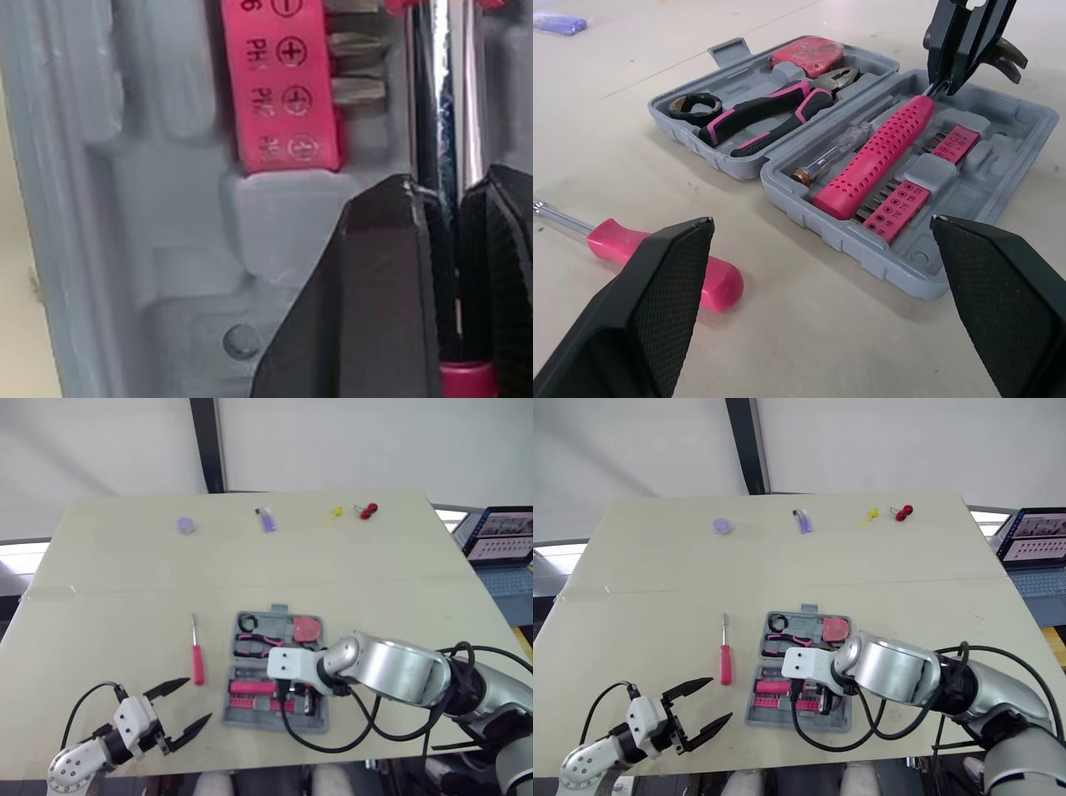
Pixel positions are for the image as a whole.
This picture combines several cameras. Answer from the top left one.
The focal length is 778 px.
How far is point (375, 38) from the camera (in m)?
0.122
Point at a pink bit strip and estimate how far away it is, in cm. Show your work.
Position in the image: (268, 22)
Opposite edges: (225, 30), (325, 18)
Size in pixels = √((325 − 225)² + (30 − 18)²) = 101 px
Real size ≈ 1.6 cm
Depth = focal length × real size ÷ size in pixels = 778 × 1.6 ÷ 101 = 12.3 cm
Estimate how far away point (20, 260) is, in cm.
14.7
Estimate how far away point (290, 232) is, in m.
0.128
